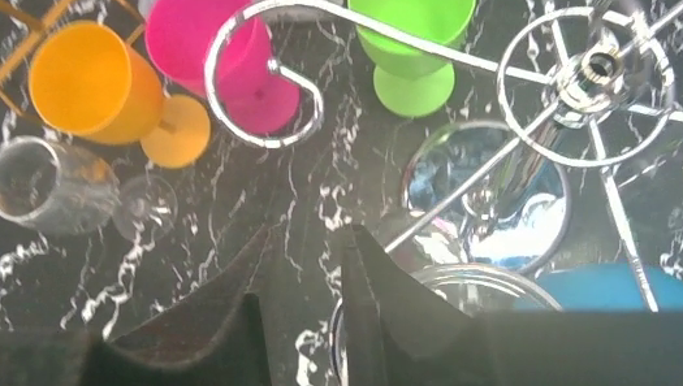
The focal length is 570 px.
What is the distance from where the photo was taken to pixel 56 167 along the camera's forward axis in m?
0.373

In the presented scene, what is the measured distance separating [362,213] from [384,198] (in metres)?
0.025

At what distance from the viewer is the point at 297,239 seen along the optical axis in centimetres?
52.6

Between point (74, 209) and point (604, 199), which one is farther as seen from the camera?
point (604, 199)

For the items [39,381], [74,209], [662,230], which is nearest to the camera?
[39,381]

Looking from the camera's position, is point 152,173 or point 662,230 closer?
point 662,230

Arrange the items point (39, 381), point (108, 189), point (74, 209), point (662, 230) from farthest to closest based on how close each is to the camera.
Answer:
point (662, 230), point (108, 189), point (74, 209), point (39, 381)

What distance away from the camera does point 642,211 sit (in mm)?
487

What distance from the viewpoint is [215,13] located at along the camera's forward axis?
42.8cm

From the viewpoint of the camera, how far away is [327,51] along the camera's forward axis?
54.8 centimetres

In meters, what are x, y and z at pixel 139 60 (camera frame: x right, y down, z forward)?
(-0.152, -0.100, 0.412)

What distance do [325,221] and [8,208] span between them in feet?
0.852

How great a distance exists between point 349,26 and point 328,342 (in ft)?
0.981

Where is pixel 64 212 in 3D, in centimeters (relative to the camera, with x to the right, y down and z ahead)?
(-19.4, 1.4, 38.7)

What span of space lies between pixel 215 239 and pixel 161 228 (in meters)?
0.056

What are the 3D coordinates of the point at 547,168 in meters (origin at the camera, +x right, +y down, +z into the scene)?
(0.178, -0.022, 0.497)

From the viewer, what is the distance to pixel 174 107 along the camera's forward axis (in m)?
0.560

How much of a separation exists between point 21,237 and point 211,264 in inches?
8.23

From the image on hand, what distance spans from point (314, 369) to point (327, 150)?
19.9cm

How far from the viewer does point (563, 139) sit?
505mm

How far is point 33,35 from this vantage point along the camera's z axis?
0.540 m

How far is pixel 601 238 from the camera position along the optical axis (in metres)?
0.489
